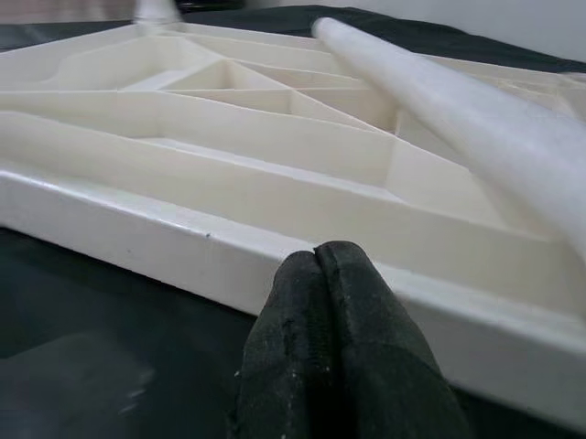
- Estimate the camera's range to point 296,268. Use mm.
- 80 mm
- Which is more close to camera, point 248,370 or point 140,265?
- Point 248,370
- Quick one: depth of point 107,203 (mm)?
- 136 mm
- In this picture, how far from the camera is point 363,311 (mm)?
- 65 mm
